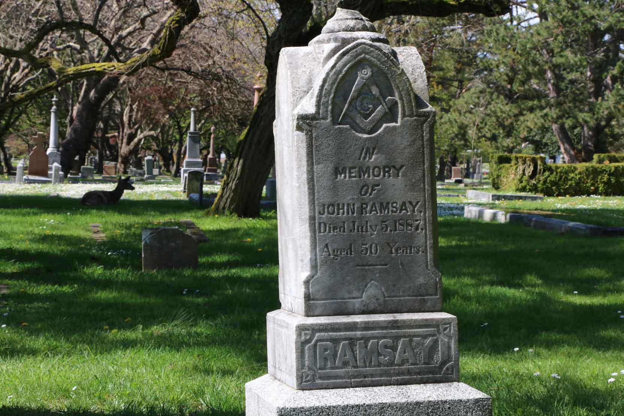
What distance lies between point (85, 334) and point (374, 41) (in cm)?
376

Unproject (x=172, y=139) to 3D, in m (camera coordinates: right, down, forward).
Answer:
(-12.17, -5.93, 62.97)

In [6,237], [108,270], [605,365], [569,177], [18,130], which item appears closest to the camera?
[605,365]

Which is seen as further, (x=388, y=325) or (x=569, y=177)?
(x=569, y=177)

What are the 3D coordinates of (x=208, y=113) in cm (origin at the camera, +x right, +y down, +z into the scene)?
(-594, -545, 4175)

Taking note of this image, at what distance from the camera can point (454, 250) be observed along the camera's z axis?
11359 mm

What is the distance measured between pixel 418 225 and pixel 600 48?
34.7m

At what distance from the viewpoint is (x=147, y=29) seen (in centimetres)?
2805

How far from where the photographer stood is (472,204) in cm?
2170

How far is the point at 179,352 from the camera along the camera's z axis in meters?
5.64

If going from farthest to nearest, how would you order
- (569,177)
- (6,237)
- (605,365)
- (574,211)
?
(569,177) → (574,211) → (6,237) → (605,365)

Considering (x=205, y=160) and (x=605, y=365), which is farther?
(x=205, y=160)

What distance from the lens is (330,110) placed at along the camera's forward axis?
3770mm

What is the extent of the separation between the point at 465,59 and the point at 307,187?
36514 mm

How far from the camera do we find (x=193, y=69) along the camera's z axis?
95.3 feet

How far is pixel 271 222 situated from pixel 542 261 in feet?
19.6

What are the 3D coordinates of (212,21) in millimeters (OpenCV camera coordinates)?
(-3417, -6415, 24906)

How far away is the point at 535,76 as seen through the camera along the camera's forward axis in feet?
115

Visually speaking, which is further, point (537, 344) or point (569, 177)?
point (569, 177)

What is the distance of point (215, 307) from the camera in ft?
24.0

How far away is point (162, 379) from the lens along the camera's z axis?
4.91 metres

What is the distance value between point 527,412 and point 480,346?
1.61m

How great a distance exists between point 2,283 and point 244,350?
4055mm
